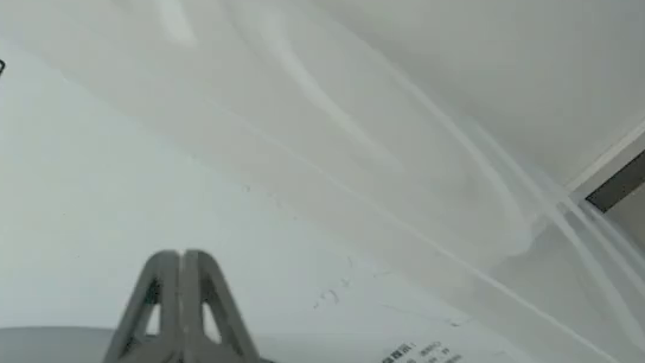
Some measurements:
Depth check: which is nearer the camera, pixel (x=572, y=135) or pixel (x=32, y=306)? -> pixel (x=32, y=306)
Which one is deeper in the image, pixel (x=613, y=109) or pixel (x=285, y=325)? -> pixel (x=613, y=109)
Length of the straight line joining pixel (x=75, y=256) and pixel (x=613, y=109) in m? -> 0.741
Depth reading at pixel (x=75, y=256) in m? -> 0.227
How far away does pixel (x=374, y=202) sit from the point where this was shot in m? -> 0.291
